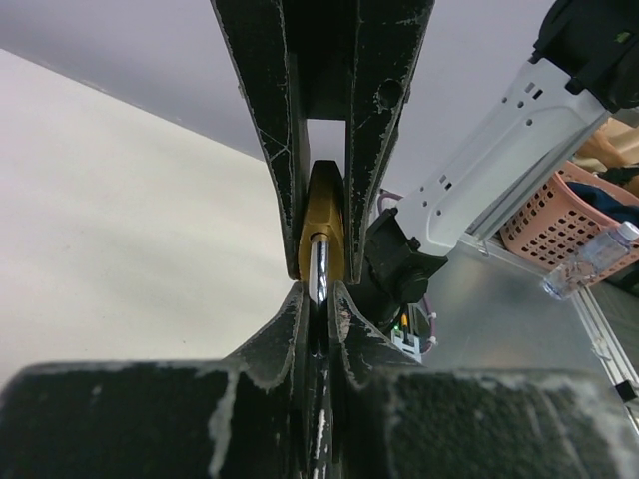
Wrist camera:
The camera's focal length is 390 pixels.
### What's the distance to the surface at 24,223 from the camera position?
The camera is separated from the surface at 24,223 by 39.9 centimetres.

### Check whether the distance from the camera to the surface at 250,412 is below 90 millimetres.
Yes.

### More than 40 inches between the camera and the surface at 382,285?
No.

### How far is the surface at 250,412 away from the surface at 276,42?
A string stretched from the surface at 250,412 to the surface at 276,42 would measure 10.3 centimetres.

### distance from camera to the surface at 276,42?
From the viewpoint of this photo, the surface at 276,42 is 11.3 centimetres away.

